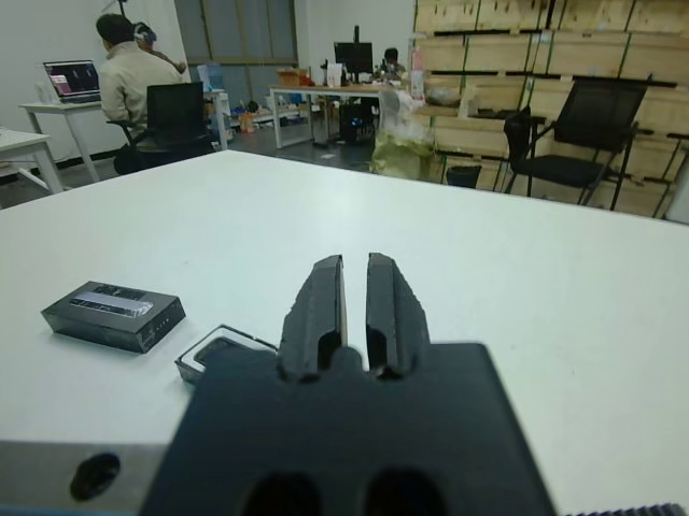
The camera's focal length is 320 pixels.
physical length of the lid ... 12 centimetres
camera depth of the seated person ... 166 centimetres
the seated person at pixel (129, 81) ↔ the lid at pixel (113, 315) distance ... 199 centimetres
